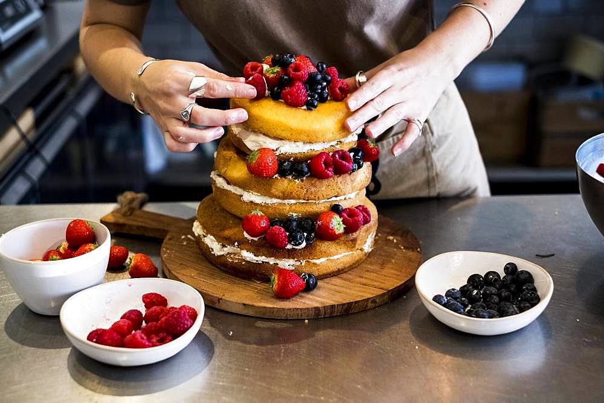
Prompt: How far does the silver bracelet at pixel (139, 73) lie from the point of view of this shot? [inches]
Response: 47.8 inches

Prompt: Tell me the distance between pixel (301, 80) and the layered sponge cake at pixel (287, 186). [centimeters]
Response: 11.8 centimeters

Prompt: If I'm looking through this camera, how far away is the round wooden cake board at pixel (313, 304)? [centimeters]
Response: 113.0 centimeters

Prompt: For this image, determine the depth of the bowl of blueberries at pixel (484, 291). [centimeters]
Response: 112.4 centimeters

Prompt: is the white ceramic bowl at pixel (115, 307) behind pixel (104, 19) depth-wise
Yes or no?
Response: no

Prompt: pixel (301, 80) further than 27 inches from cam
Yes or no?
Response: yes

